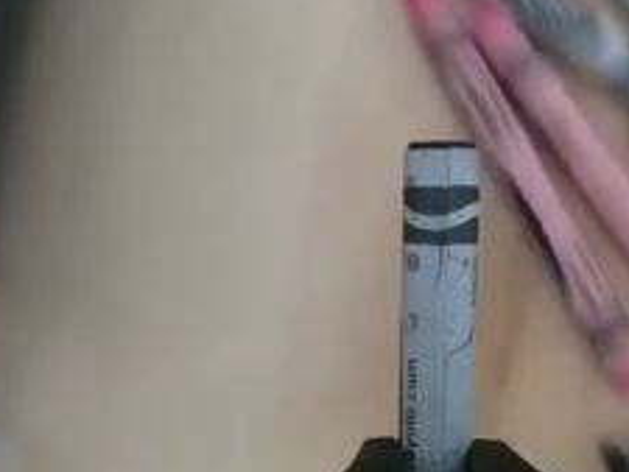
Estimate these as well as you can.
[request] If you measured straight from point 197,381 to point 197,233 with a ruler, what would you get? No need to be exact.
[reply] 3 centimetres
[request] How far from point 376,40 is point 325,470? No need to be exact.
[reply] 8 centimetres
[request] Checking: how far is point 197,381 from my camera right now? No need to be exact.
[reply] 18 centimetres
